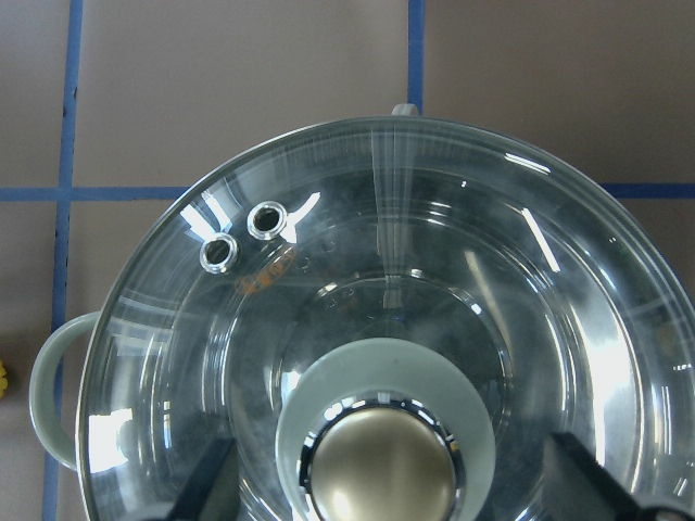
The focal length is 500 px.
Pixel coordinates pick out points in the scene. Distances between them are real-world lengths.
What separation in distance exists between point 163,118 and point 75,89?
0.070m

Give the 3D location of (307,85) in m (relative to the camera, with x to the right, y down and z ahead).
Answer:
(-0.031, -0.117, 0.340)

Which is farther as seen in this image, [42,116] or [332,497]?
[42,116]

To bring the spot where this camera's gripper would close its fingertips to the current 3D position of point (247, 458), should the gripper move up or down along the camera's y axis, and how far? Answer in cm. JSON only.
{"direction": "down", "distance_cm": 3.5}

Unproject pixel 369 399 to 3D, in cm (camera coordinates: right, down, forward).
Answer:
(0.4, 3.9, 13.7)

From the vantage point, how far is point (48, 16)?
36.0cm

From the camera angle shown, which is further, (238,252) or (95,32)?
(95,32)

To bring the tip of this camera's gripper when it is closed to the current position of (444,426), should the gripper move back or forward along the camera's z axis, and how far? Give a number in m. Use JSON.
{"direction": "back", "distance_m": 0.022}

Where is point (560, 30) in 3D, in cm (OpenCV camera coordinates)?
(13.6, -14.9, 32.9)

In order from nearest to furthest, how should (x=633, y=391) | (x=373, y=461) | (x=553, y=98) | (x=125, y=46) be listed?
(x=373, y=461) → (x=633, y=391) → (x=553, y=98) → (x=125, y=46)

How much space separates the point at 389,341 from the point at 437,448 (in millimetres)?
37

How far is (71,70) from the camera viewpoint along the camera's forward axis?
0.355m

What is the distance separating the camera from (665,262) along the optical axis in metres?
0.178

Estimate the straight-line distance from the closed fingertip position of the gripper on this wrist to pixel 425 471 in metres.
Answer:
0.030

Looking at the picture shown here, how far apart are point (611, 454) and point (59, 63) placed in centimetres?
41.3

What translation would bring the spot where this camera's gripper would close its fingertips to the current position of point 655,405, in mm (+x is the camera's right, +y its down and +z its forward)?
(103, -4, 30)

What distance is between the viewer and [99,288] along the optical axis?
342mm

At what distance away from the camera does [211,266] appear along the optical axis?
214 mm

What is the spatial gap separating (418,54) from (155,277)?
0.231 meters

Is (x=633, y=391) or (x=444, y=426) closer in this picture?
(x=444, y=426)

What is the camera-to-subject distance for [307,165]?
0.204 metres

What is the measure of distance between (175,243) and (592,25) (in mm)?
298

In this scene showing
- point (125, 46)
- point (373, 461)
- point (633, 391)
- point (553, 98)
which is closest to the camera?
point (373, 461)

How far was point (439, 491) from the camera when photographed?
13.0 cm

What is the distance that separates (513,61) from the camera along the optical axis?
0.330m

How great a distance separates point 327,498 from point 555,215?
13.2cm

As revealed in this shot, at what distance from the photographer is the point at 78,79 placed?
354mm
